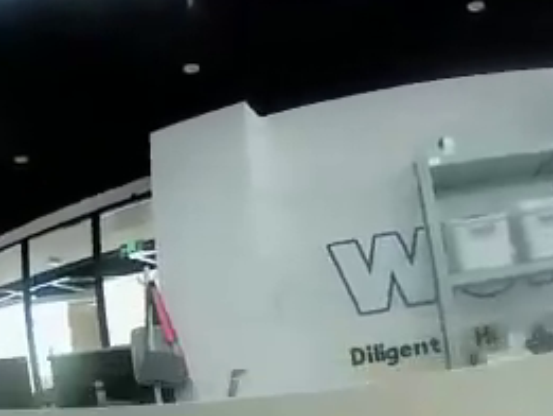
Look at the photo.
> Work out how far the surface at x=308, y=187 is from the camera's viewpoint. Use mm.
2847 millimetres.
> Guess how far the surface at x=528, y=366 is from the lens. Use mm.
121 millimetres.
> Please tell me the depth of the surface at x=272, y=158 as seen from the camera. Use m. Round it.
2.98 metres.
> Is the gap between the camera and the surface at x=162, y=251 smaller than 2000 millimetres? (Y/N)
N.
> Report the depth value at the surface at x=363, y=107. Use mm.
2858 millimetres.
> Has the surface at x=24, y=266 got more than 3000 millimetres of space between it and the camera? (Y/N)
Y.
